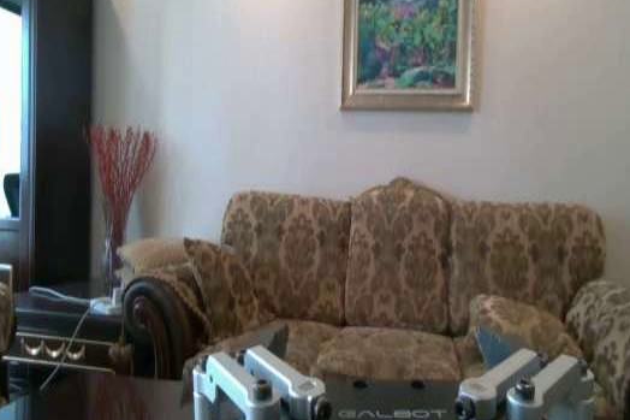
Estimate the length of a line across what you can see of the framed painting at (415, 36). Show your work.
Real size ≈ 76.5 cm
Edge pixels: (344, 35), (472, 37)
Size in the image = √((472 − 344)² + (37 − 35)²) = 128 px
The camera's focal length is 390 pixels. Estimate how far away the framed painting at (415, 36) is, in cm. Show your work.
Depth = focal length × real size / size in the image = 390 × 76.5 / 128 = 233.1 cm
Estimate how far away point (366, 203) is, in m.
2.118
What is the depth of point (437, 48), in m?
2.311
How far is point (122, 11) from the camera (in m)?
2.695
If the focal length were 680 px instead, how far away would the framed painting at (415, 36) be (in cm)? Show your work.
Depth = focal length × real size / size in the image = 680 × 76.5 / 128 = 406.4 cm
